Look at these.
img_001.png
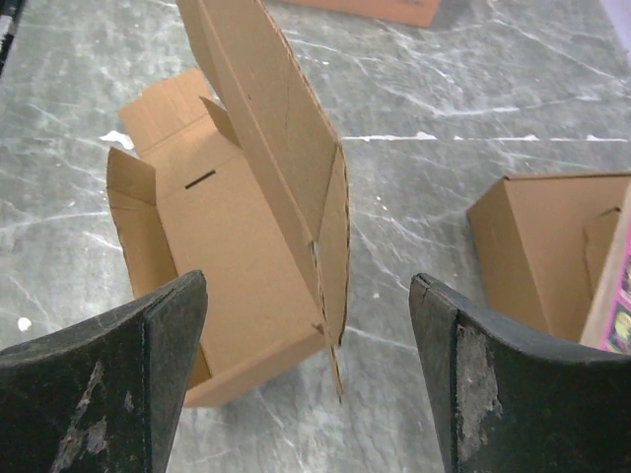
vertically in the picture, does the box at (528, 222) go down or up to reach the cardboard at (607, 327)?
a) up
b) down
b
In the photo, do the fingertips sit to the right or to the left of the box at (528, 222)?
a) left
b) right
a
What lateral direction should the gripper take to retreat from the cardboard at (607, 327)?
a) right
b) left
b
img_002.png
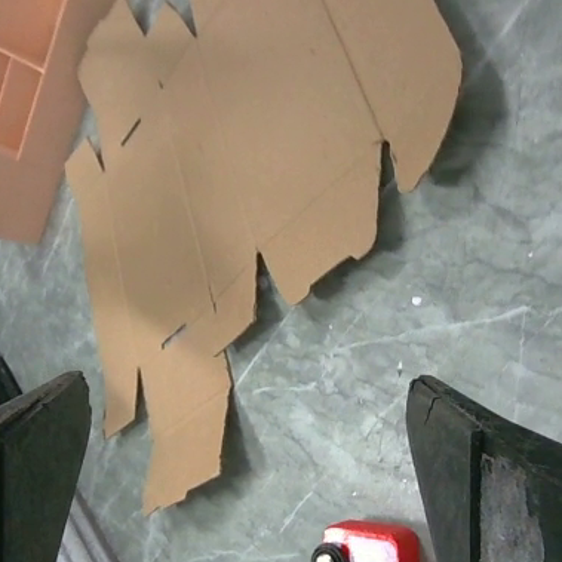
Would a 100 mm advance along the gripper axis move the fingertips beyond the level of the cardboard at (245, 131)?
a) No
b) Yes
a
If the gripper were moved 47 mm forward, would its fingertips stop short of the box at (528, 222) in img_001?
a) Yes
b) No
a
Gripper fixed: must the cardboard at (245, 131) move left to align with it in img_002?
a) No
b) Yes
a
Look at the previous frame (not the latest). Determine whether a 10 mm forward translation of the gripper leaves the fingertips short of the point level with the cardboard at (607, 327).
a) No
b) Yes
b
